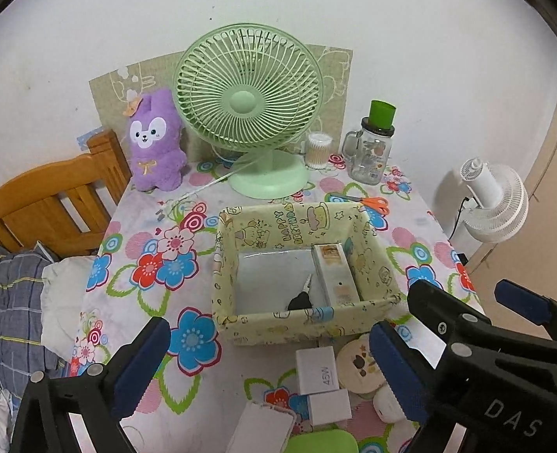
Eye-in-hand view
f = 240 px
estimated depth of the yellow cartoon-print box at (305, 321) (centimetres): 21.3
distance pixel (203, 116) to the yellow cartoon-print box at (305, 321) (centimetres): 30.3
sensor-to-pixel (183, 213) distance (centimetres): 44.6
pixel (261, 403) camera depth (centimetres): 21.0
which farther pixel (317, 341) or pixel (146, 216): pixel (146, 216)
